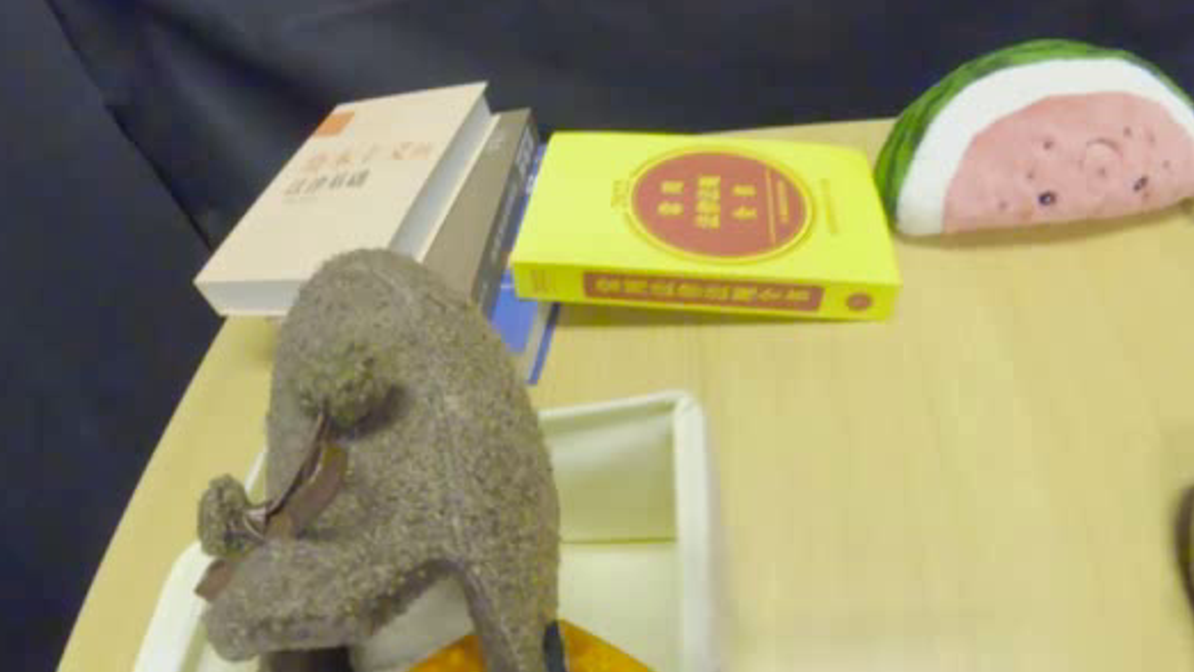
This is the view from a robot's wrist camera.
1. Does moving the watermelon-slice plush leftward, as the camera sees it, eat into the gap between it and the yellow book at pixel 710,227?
yes
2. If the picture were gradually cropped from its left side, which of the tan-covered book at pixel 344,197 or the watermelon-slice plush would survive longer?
the watermelon-slice plush
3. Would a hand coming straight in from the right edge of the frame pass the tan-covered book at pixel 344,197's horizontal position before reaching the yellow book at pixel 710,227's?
no
